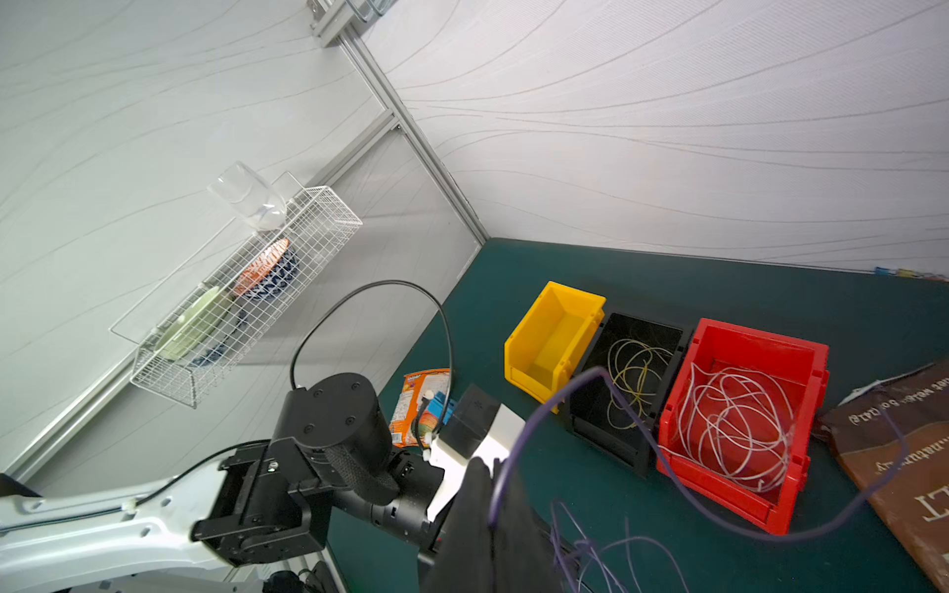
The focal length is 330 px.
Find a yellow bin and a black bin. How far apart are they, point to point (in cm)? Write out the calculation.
Yellow bin: at (545, 347), depth ≈ 61.8 cm
Black bin: at (588, 404), depth ≈ 50.9 cm
Gap in the image plane ≈ 7.9 cm
Depth gap = 61.8 - 50.9 = 10.9 cm
Total distance = sqrt(gap in the image plane^2 + depth gap^2) = sqrt(7.9^2 + 10.9^2) = 13.5 cm
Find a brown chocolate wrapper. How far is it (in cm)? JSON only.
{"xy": [861, 427], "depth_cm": 34.7}
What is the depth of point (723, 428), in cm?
41.4
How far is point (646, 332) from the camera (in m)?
0.500
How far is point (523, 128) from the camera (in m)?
0.667
